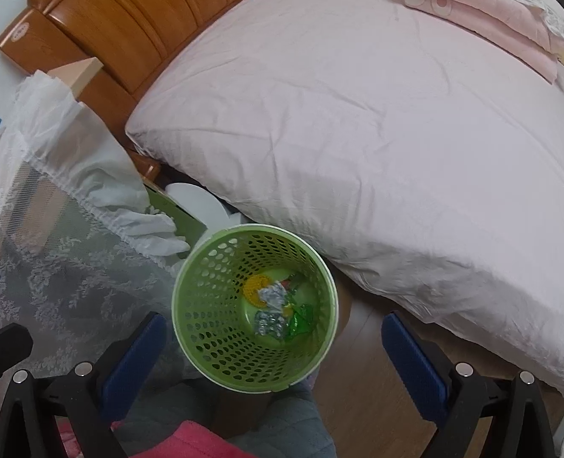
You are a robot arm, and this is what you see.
Input: Estimate depth: point column 406, row 139. (Unit: cm)
Output: 43.3
Input: Q: distance between point column 446, row 85 and point column 294, row 244? (Unit: cm)
Output: 52.1
Input: distance from camera to point column 446, row 85? (Unit: cm)
Output: 45.7
Input: How far is point column 317, row 255 from where the picture was taken? (Unit: cm)
Output: 37.0
Input: How far apart are point column 473, row 221 and point column 436, row 270 in real space, point to point? (Unit: cm)
Output: 11.1
